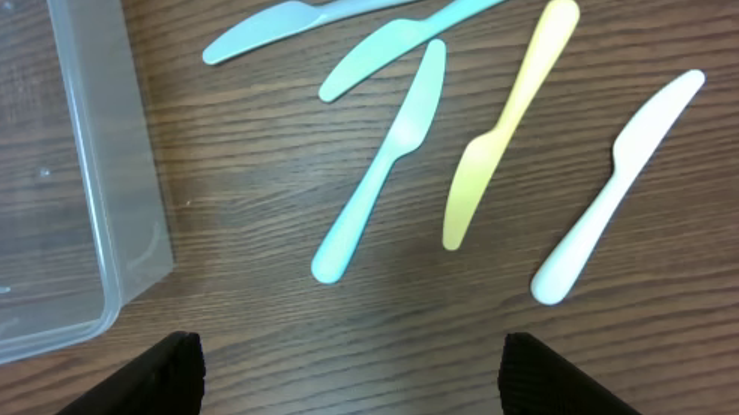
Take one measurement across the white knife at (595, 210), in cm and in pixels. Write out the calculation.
Actual span ≈ 16.9 cm
Endpoints: (538, 299), (685, 72)
Span in pixels = √((685 - 538)² + (299 - 72)²) = 270 px
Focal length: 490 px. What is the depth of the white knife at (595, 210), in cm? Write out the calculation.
Distance from the camera = focal length · actual span / span in pixels = 490 · 16.9 / 270 = 30.7 cm
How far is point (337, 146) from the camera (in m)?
0.323
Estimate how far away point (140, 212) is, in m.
0.296
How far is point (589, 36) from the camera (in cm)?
30.8
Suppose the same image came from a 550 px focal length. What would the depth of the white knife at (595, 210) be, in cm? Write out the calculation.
Distance from the camera = focal length · actual span / span in pixels = 550 · 16.9 / 270 = 34.4 cm
